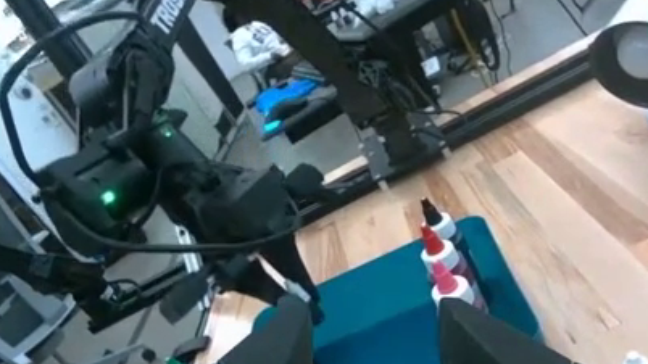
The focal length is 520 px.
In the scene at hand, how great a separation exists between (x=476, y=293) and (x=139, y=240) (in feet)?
0.860

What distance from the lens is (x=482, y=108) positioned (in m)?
0.846

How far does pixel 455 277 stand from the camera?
0.365m

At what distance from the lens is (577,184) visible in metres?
0.569

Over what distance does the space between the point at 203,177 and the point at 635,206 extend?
1.312 ft

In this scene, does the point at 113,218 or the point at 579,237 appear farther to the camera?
the point at 579,237

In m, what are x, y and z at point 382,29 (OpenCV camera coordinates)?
(0.146, -0.374, 1.329)

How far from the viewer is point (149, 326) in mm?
2997

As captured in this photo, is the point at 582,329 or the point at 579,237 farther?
the point at 579,237

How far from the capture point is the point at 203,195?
429 millimetres

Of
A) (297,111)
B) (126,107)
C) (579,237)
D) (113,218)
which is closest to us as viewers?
(113,218)

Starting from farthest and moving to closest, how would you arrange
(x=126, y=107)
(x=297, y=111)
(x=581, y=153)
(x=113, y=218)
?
(x=297, y=111) > (x=581, y=153) > (x=126, y=107) > (x=113, y=218)

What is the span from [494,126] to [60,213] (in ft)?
2.053

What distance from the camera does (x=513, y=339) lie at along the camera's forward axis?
8.1 centimetres

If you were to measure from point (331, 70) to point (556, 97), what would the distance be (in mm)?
341

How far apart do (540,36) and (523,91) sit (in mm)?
3018

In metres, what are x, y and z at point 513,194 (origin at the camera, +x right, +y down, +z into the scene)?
(0.224, 0.015, 0.616)

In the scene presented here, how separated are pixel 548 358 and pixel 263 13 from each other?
61.2 centimetres

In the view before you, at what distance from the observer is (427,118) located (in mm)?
847

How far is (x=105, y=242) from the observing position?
37.6cm

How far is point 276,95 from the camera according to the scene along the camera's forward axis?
144.9cm

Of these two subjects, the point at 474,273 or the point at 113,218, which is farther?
the point at 474,273

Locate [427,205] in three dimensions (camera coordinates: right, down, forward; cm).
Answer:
(9.1, 2.1, 45.7)
